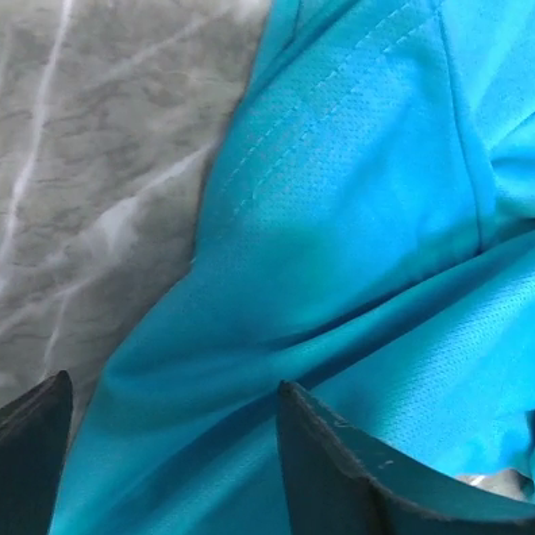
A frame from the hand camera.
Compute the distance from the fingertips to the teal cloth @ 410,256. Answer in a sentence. The fingertips are 9.2 cm from the teal cloth @ 410,256.
